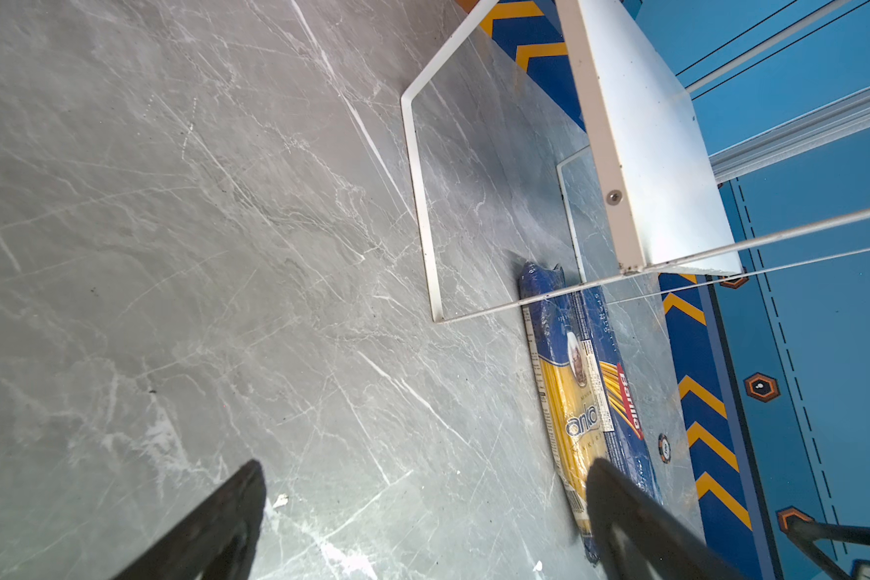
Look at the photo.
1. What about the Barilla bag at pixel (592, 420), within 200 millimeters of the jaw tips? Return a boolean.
False
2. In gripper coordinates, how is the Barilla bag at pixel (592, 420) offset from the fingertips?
Right: 174 millimeters, down: 187 millimeters, forward: 195 millimeters
